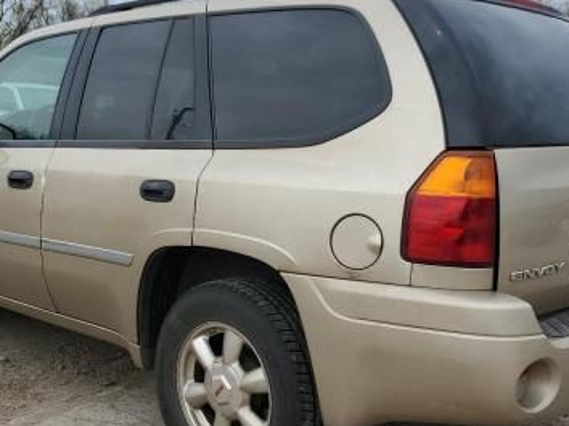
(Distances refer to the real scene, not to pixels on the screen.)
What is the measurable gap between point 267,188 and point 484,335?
874mm

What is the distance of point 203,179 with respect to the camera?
300 cm

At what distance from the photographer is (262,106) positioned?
9.80 feet

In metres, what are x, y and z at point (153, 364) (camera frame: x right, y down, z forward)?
(-0.56, 0.65, 3.43)

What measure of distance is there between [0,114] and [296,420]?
7.85 ft

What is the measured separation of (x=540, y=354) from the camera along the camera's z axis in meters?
2.45

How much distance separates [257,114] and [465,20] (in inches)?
31.1

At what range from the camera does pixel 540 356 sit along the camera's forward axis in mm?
2445

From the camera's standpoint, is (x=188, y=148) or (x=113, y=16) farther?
(x=113, y=16)

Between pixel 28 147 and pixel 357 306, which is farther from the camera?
pixel 28 147

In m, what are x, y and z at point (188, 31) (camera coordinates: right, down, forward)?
(-0.40, -0.75, 3.34)

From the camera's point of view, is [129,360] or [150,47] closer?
[150,47]

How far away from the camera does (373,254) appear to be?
253 cm

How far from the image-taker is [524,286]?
258cm

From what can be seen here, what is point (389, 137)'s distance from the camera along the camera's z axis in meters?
2.59

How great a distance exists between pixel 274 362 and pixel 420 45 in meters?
1.16

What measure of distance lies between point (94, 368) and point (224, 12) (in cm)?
220

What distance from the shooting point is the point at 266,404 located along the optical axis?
298 cm

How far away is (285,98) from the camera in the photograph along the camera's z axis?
116 inches

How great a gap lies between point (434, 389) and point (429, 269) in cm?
37

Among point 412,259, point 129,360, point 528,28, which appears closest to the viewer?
point 412,259

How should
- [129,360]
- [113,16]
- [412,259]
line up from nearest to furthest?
[412,259]
[113,16]
[129,360]

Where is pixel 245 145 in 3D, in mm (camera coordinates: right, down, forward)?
(-146, -248, 2971)
